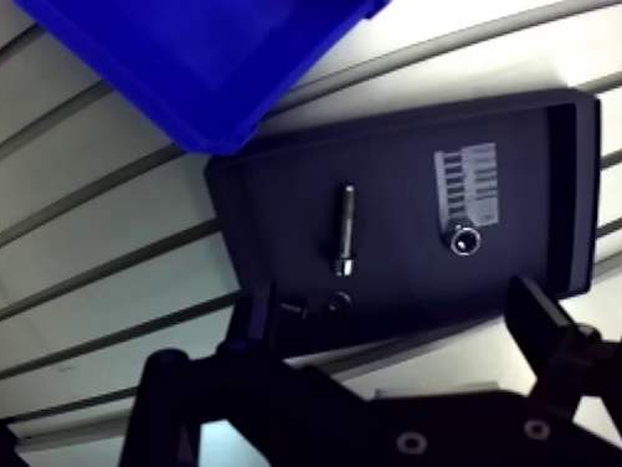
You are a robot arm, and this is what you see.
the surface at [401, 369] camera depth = 31 centimeters.
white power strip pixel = No white power strip visible.
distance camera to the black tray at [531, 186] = 26 centimeters.
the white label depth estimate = 26 centimeters.
